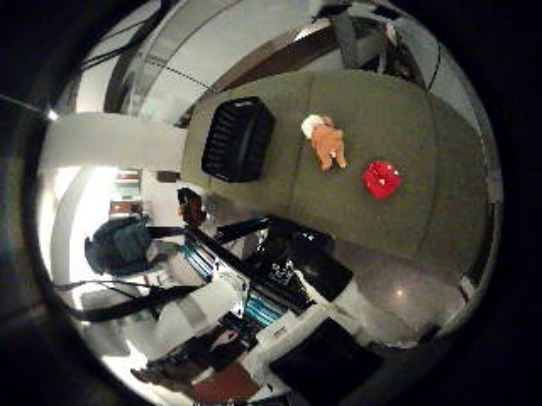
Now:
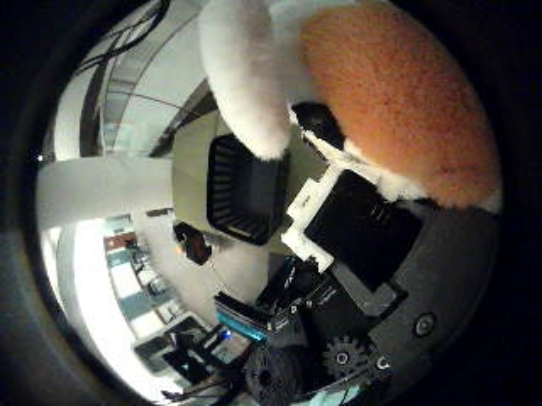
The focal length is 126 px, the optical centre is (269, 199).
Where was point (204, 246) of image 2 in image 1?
[200, 210]
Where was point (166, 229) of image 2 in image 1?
[172, 197]
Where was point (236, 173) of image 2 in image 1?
[233, 136]
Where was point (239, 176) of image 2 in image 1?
[235, 138]
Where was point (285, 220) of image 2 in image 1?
[262, 175]
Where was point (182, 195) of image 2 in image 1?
[189, 156]
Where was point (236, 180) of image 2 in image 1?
[232, 141]
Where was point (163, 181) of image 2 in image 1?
[177, 147]
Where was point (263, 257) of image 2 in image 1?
hidden
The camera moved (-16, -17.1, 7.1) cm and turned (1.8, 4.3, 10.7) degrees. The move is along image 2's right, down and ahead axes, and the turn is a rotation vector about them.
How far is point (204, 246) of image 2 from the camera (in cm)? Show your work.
In image 1: (200, 210)
Lens distortion: too large to triangulate
Estimated depth ≈ 115.6 cm
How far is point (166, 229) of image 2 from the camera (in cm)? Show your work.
In image 1: (172, 197)
Lens distortion: too large to triangulate
Estimated depth ≈ 215.6 cm
